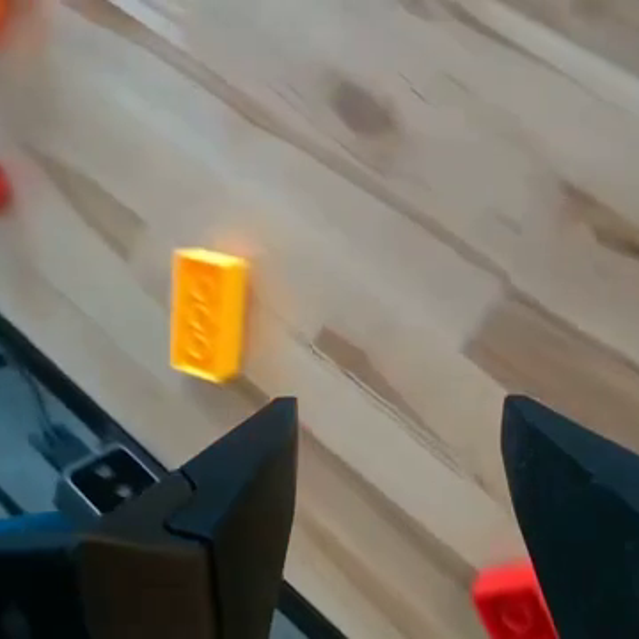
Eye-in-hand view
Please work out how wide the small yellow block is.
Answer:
3.8 cm.
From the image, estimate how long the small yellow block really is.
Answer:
6.9 cm.
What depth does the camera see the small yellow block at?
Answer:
29.5 cm.
